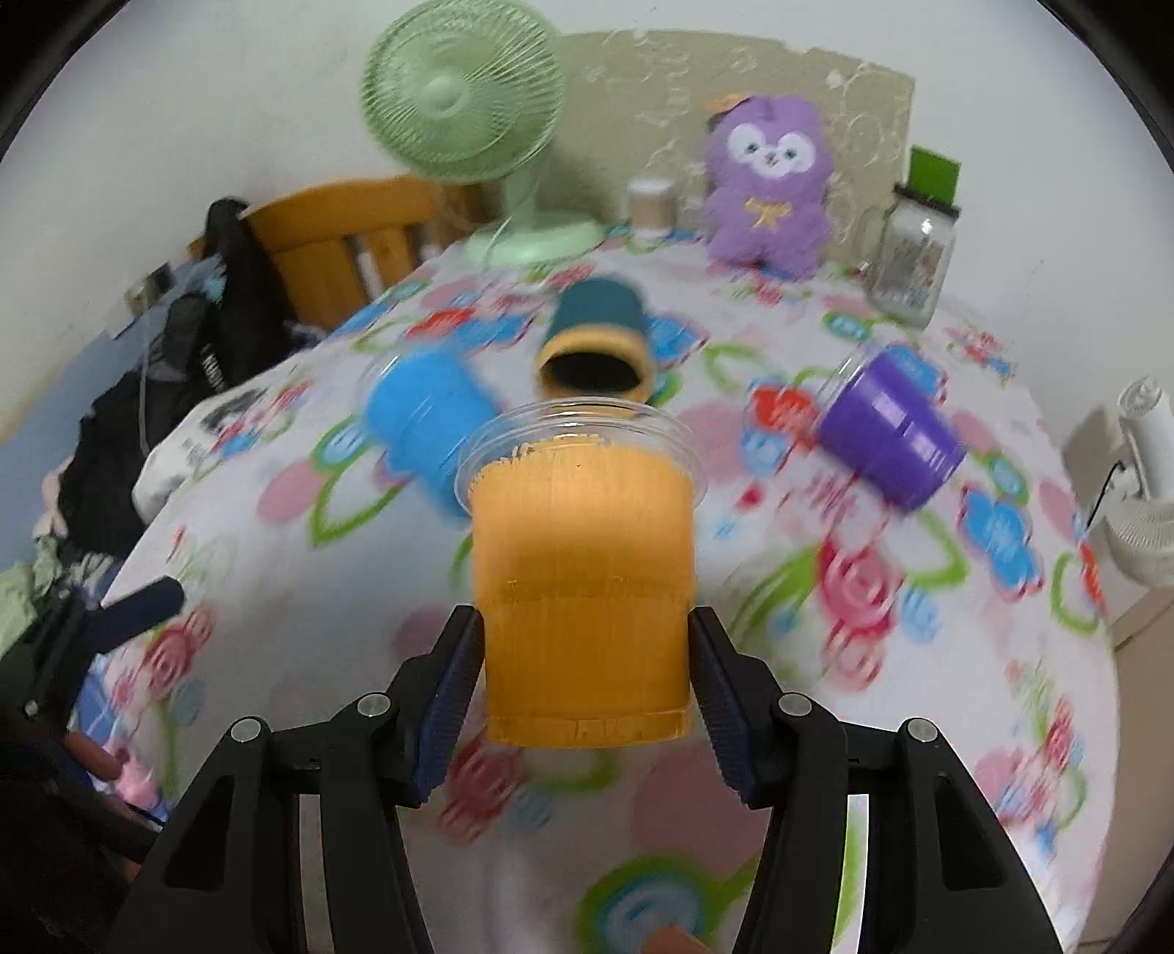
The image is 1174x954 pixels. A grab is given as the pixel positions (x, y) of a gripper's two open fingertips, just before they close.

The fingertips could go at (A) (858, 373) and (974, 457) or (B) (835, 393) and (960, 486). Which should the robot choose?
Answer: B

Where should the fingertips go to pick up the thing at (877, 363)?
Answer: [[832, 395], [963, 481]]

